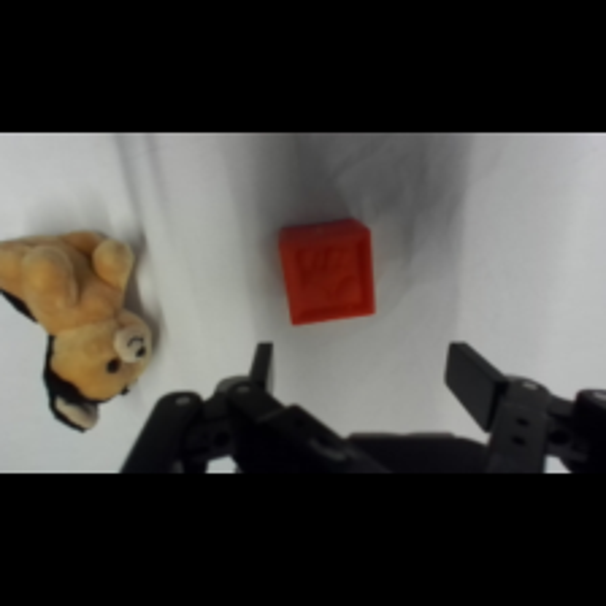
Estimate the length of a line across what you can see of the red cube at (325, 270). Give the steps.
Physical span ≈ 5.3 cm
Edge pixels: (285, 276), (371, 265)
Apparent span = √((371 − 285)² + (276 − 265)²) = 87 px
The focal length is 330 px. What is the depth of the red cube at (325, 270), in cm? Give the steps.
Distance from the camera = focal length × physical span ÷ apparent span = 330 × 5.3 ÷ 87 = 20.1 cm
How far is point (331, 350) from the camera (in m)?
0.274
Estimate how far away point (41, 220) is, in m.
0.237
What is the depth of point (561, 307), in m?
0.261
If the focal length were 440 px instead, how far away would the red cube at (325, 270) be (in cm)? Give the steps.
Distance from the camera = focal length × physical span ÷ apparent span = 440 × 5.3 ÷ 87 = 26.8 cm
